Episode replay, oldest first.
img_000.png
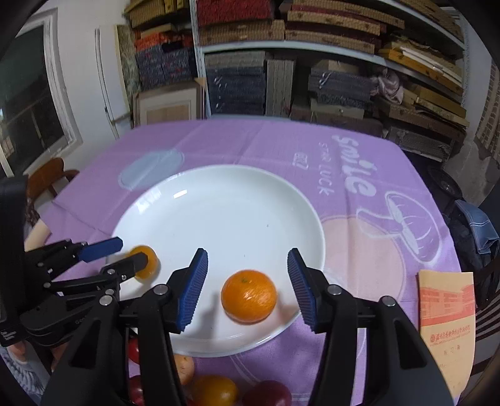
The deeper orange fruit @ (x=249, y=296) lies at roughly 14.0 centimeters from the camera.
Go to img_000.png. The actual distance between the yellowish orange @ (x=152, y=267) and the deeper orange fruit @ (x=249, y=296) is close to 11.1 centimeters.
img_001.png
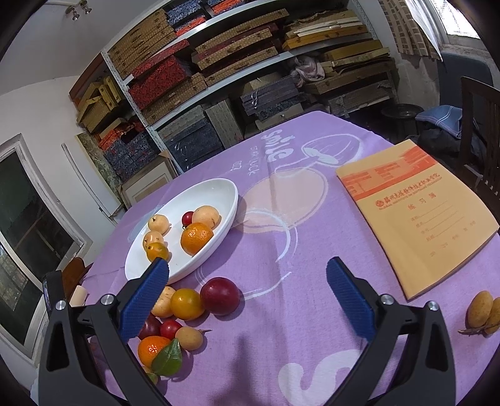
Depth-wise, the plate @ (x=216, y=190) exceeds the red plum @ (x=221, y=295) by 21.0 centimeters.
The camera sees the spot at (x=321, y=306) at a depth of 14.3 centimeters.
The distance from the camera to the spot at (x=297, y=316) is 14.6 centimeters.
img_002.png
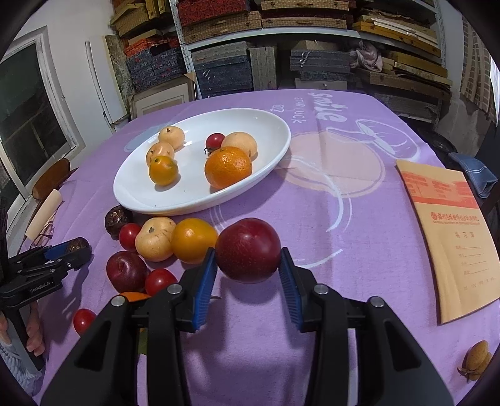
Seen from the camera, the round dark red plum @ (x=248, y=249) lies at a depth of 10.3 centimeters.
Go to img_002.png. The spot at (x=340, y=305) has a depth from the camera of 6.3 centimeters.
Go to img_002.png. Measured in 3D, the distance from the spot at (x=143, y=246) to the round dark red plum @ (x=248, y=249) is 10.2 centimeters.
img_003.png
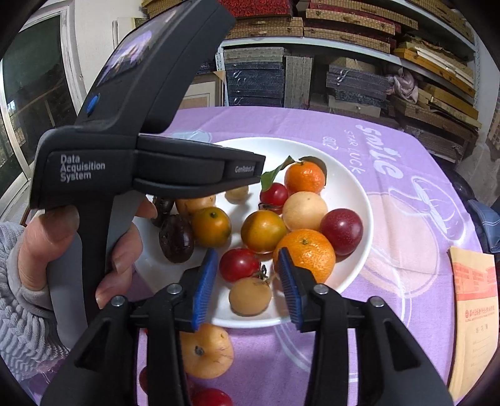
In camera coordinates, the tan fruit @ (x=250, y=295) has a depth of 12.0 centimeters.
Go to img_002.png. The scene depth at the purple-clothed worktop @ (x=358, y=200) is 17.9 centimeters.
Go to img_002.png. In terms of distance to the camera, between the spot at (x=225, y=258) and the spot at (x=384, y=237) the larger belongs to the spot at (x=384, y=237).
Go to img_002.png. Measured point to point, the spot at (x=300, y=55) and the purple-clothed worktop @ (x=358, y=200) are 120.3 centimeters apart.
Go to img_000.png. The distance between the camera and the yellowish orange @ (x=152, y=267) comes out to 18.1 centimeters.
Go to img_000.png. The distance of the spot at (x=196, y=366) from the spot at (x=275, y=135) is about 47.9 centimeters.
